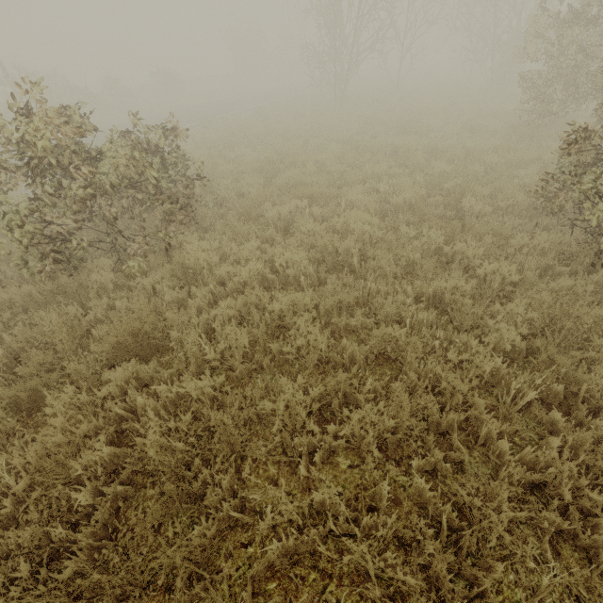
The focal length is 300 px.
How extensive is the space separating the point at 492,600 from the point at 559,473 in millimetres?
1121

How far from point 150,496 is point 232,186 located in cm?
777

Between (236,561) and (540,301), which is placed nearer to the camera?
(236,561)

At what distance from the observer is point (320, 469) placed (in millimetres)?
2922

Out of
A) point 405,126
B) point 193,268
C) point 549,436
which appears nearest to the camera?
point 549,436

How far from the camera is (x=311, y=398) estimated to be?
3.35 m

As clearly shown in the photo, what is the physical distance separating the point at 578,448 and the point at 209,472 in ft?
11.0

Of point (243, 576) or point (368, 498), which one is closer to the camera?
point (243, 576)

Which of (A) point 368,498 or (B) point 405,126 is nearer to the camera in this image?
(A) point 368,498

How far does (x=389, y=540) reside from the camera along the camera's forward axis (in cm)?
238

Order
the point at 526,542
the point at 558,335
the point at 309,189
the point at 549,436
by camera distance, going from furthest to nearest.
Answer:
the point at 309,189
the point at 558,335
the point at 549,436
the point at 526,542

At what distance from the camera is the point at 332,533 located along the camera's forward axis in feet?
8.30

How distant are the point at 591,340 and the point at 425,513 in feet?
9.47

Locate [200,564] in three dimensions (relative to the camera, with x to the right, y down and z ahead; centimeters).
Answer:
(-81, 210, 240)

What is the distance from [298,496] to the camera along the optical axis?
2764mm

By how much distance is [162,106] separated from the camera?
25.4 m

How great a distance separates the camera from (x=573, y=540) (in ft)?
7.71

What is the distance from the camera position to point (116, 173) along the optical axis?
5.31 metres

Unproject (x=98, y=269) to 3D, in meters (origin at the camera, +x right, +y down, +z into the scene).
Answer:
(-3.61, -0.56, 5.36)

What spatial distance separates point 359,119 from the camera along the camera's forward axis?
15.3 metres
